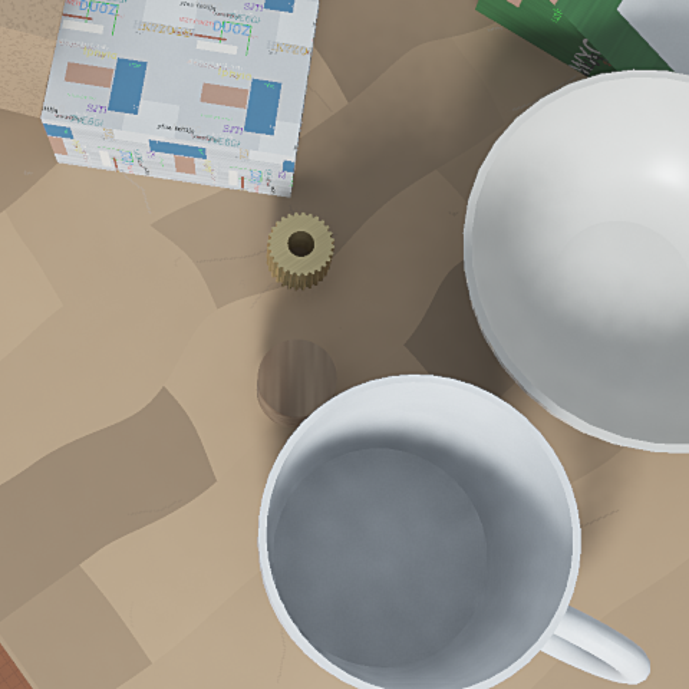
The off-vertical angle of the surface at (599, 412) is 40°.
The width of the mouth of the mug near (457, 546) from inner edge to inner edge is 0.090 m.
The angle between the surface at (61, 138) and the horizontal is 90°.
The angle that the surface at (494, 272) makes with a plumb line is 42°.
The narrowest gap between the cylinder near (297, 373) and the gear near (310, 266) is 0.025 m.
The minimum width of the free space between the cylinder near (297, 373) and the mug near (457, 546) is 0.012 m.
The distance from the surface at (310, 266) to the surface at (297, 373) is 0.043 m.
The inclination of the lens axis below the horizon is 76°.
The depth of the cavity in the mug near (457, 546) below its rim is 0.101 m.
